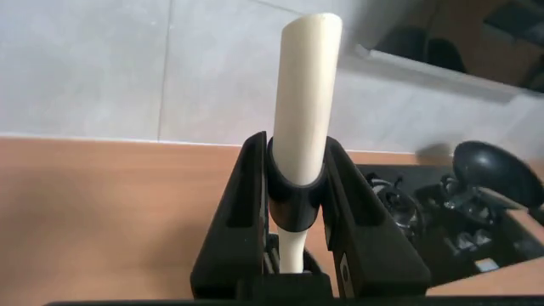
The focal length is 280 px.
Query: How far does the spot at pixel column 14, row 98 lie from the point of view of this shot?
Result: Around 57.2cm.
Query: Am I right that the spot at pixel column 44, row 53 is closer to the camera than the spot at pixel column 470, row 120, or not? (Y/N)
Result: Y
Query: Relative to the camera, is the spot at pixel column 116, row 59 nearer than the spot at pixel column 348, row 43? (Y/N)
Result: Y
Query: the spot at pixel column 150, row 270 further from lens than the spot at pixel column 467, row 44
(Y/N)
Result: N
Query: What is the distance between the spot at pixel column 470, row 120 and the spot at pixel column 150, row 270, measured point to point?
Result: Roughly 126.3cm.
